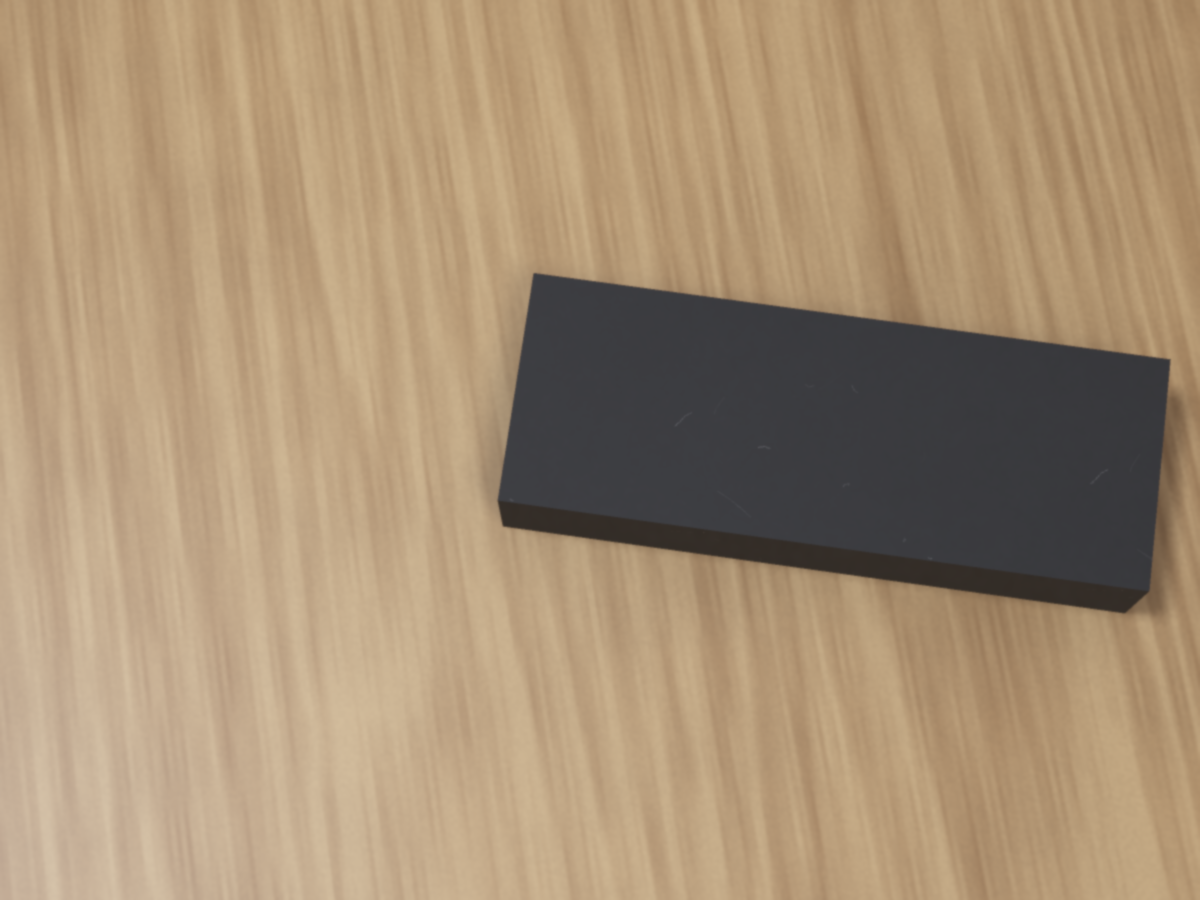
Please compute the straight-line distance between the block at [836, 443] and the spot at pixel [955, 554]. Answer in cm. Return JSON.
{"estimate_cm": 2.3}
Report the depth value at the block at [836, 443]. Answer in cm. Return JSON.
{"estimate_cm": 35.7}
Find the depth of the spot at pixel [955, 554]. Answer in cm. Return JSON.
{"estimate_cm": 35.3}
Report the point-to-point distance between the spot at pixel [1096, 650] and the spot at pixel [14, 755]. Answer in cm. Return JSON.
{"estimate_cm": 15.9}
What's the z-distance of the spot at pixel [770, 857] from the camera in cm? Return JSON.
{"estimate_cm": 36.0}
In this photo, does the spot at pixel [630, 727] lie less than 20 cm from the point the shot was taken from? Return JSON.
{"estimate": false}
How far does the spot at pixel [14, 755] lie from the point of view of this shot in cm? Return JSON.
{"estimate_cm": 36.4}
